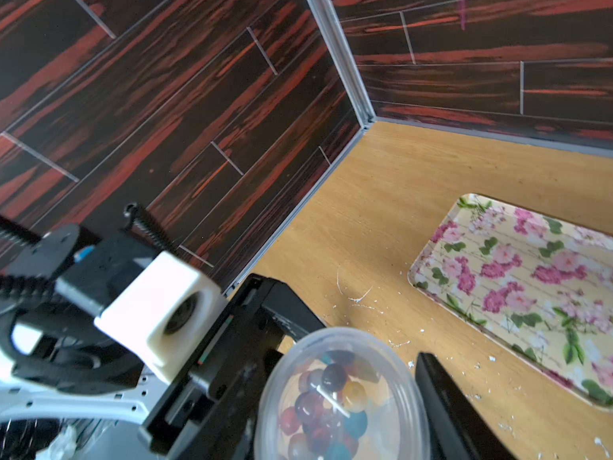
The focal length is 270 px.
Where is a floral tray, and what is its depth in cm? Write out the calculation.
Pixel: (568, 293)
Edges: (512, 352), (569, 223)
Size in pixels = sqrt((569 - 512)^2 + (352 - 223)^2) = 141 px
Physical size: about 21.0 cm
Distance from the camera = focal length * physical size / size in pixels = 270 * 21.0 / 141 = 40.2 cm
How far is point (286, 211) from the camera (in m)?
0.83
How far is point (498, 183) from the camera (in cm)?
52.5
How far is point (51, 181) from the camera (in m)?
0.48
